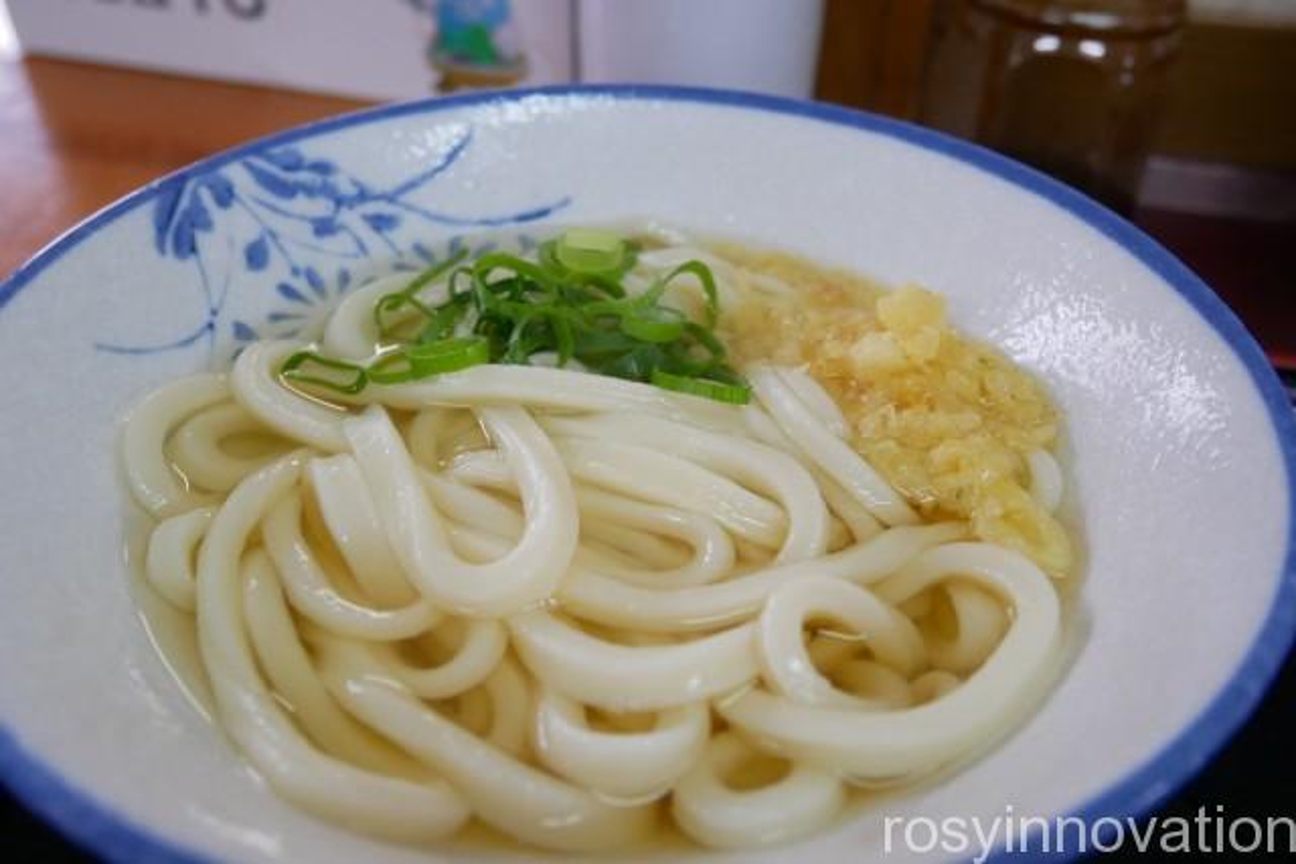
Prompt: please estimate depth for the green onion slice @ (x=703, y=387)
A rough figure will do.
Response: 26 centimeters

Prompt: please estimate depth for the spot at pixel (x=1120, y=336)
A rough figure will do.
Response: 25 centimeters

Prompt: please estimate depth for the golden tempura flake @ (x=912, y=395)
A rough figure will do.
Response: 26 centimeters

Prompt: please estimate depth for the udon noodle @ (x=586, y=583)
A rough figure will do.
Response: 24 centimeters

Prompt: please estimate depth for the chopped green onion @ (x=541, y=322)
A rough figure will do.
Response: 27 centimeters

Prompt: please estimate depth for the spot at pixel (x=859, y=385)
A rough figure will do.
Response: 26 centimeters

